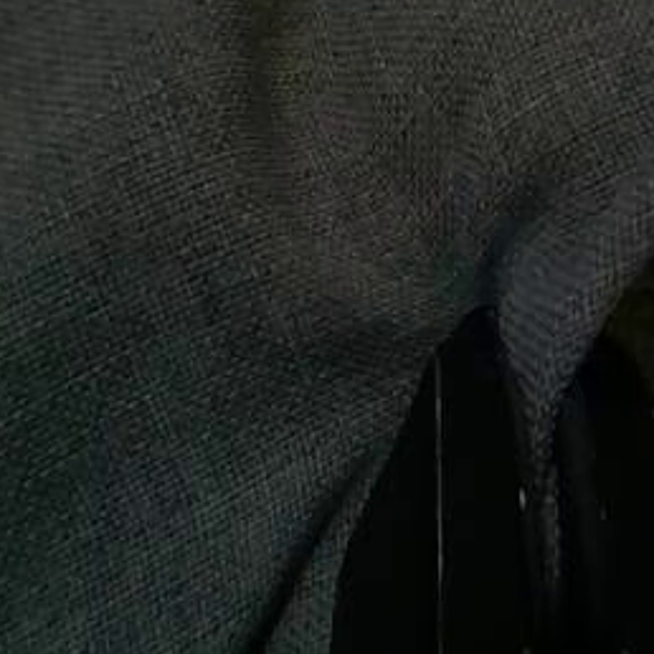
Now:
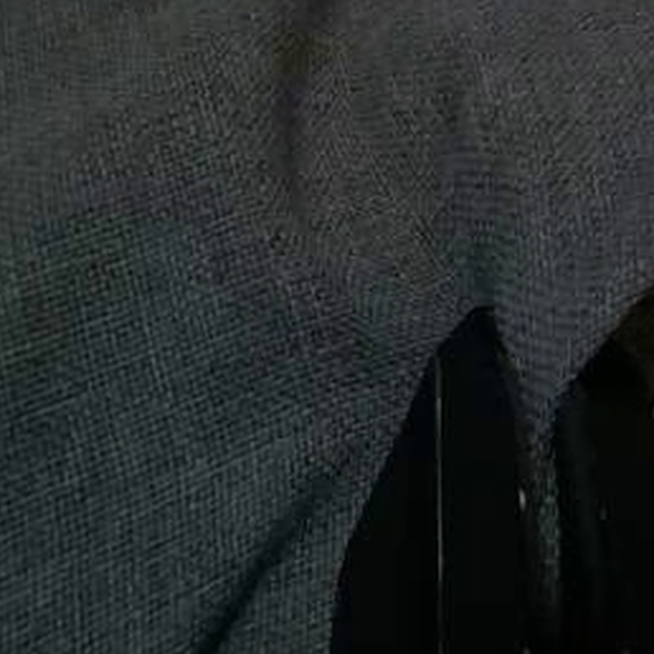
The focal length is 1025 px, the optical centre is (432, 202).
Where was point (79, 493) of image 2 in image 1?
moved
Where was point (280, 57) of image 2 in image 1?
moved
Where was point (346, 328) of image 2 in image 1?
moved
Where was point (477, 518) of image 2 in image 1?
on the gripper
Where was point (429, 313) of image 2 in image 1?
moved
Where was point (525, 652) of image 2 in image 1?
on the gripper
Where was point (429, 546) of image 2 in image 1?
on the gripper
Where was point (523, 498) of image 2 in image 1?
on the gripper
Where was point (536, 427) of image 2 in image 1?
on the gripper
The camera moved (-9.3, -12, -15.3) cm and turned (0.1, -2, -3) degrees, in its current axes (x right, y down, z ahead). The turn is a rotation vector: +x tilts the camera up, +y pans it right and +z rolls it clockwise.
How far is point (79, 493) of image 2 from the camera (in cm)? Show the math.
Match in image 1: it moved, so can't triangulate
Depth by eye ≈ 9.5 cm
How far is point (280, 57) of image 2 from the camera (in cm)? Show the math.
Match in image 1: it moved, so can't triangulate
Depth by eye ≈ 11.5 cm
